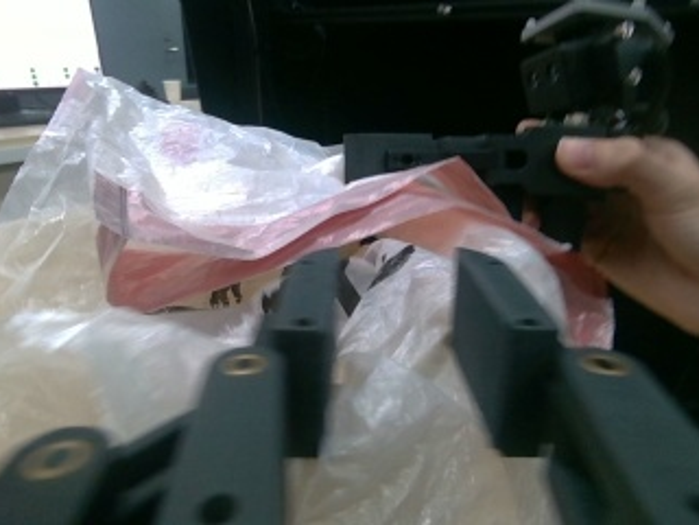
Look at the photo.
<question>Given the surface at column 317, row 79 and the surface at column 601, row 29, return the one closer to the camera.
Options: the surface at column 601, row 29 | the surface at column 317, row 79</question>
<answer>the surface at column 601, row 29</answer>
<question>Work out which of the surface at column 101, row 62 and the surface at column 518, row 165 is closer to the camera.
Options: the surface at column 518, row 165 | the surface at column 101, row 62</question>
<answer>the surface at column 518, row 165</answer>
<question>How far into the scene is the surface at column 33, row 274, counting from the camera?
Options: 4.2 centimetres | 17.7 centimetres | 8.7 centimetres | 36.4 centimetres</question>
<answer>17.7 centimetres</answer>
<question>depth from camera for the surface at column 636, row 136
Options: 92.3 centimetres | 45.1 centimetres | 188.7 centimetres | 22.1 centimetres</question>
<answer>22.1 centimetres</answer>
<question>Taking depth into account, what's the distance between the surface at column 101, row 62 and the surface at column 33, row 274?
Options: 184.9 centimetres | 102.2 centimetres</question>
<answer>184.9 centimetres</answer>
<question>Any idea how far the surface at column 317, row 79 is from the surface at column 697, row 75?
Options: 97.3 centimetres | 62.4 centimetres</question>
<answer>97.3 centimetres</answer>
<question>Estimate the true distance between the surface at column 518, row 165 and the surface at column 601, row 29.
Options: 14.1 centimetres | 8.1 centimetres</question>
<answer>8.1 centimetres</answer>
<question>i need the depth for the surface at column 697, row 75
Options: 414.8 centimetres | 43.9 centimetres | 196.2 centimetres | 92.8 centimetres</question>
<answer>92.8 centimetres</answer>
